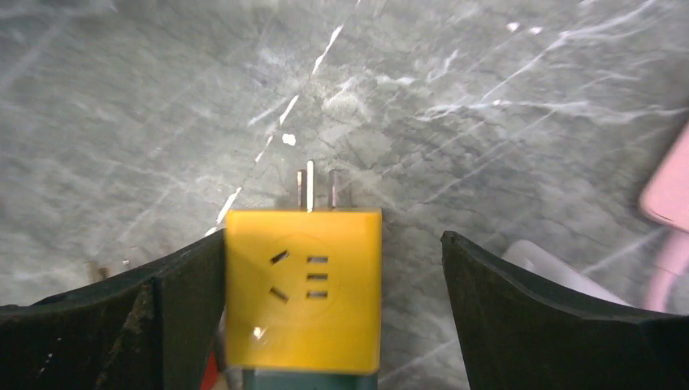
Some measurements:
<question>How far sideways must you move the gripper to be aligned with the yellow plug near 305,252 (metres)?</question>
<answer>0.011 m left.</answer>
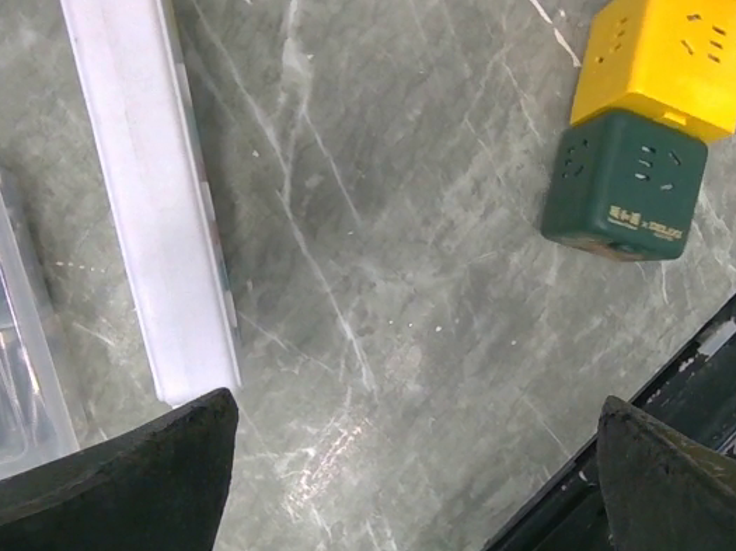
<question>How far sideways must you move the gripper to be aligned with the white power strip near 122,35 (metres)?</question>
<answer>0.099 m left.</answer>
